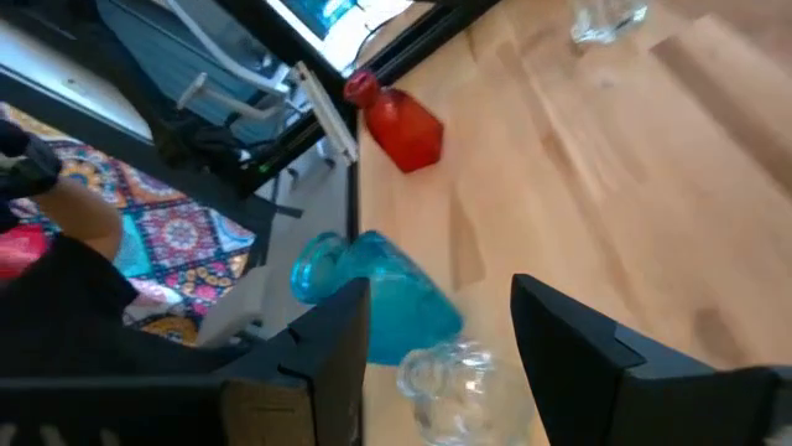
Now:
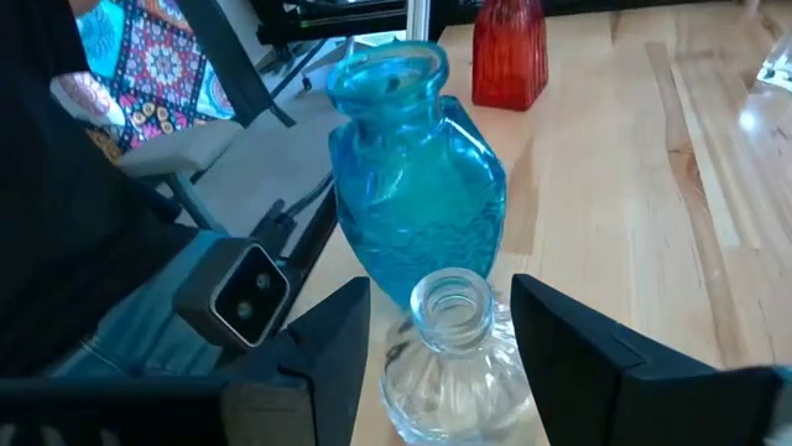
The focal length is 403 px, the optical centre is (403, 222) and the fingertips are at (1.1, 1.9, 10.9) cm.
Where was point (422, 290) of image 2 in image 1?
[402, 374]
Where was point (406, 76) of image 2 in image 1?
[333, 249]
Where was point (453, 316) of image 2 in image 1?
[421, 377]
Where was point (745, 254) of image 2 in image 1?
[610, 200]
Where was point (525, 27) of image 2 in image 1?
[395, 110]
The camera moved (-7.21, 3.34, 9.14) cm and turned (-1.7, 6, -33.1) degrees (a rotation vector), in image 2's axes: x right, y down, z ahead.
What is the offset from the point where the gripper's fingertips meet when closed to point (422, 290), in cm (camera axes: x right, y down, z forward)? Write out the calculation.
Same point in image 1: (402, 374)
Lens distortion: small
Without the rotation = (402, 374) rotated by (1.7, -6, 33.1) degrees = (282, 326)
Shift in x = 282 - 422 = -140 px
Pixels from centre = 282 - 403 = -121 px
Depth = (focal length × move right - pixels from centre × move ahead) / shift = (403 × (-7.21) - (-121) × 9.14) / (-140) = (-2905.63 - (-1105.94)) / (-140) = -1799.69 / (-140) = 12.9 cm
Right of the camera = (x - centre x) × depth / focal length = (422 - 403) × 12.9 / 403 = 0.6 cm
Down from the camera = (y - centre y) × depth / focal length = (290 - 222) × 12.9 / 403 = 2.2 cm
Offset = (right, down, depth) - fingertips = (0.6, 2.2, 12.9) - (1.1, 1.9, 10.9) = (-0.5, 0.3, 2.0) cm
Would closing now pinch that exact spot? no
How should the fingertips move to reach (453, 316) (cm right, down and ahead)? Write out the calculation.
Same point in image 1: (421, 377)
Lens distortion: small
Without the rotation = (421, 377) rotated by (1.7, -6, 33.1) degrees = (297, 339)
Shift in x = 297 - 453 = -156 px
Pixels from centre = 297 - 403 = -106 px
Depth = (focal length × move right - pixels from centre × move ahead) / shift = (403 × (-7.21) - (-106) × 9.14) / (-156) = (-2905.63 - (-968.84)) / (-156) = -1936.79 / (-156) = 12.4 cm
Right of the camera = (x - centre x) × depth / focal length = (453 - 403) × 12.4 / 403 = 1.5 cm
Down from the camera = (y - centre y) × depth / focal length = (316 - 222) × 12.4 / 403 = 2.9 cm
Offset = (right, down, depth) - fingertips = (1.5, 2.9, 12.4) - (1.1, 1.9, 10.9) = (0.4, 1.0, 1.5) cm
Would closing now pinch that exact spot? maybe
